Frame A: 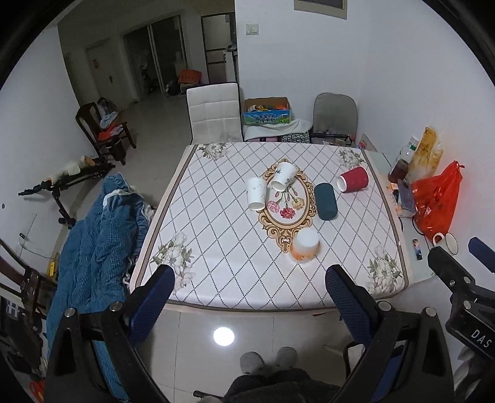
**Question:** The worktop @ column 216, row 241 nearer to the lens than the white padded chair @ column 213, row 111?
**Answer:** yes

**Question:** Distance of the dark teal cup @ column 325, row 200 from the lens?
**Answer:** approximately 562 mm

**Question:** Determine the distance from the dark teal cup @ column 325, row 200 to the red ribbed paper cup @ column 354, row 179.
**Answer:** approximately 167 mm

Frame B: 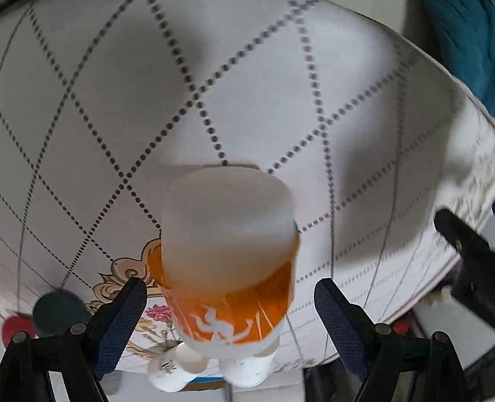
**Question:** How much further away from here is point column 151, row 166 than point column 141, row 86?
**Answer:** approximately 26 mm

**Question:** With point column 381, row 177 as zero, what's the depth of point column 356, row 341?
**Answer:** approximately -81 mm

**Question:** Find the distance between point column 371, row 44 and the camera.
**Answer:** approximately 90 mm

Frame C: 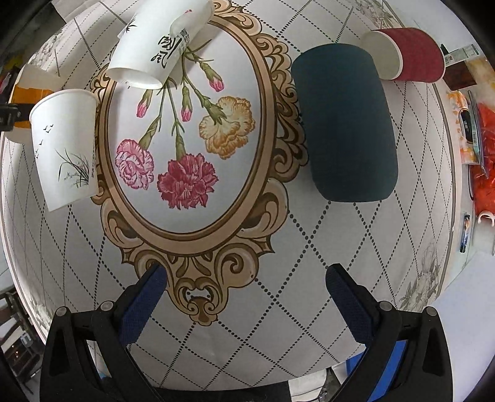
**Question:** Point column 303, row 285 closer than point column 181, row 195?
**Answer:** no

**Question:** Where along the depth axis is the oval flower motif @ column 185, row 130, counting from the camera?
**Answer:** approximately 146 mm

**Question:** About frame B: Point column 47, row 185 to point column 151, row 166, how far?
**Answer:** approximately 77 mm

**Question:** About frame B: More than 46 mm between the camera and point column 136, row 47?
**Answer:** yes

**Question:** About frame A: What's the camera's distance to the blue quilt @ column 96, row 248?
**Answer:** approximately 805 mm

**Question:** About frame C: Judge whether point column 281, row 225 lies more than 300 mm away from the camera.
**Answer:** no

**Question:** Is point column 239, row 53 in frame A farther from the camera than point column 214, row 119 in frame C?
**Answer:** yes

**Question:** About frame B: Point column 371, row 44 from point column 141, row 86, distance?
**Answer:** approximately 119 mm

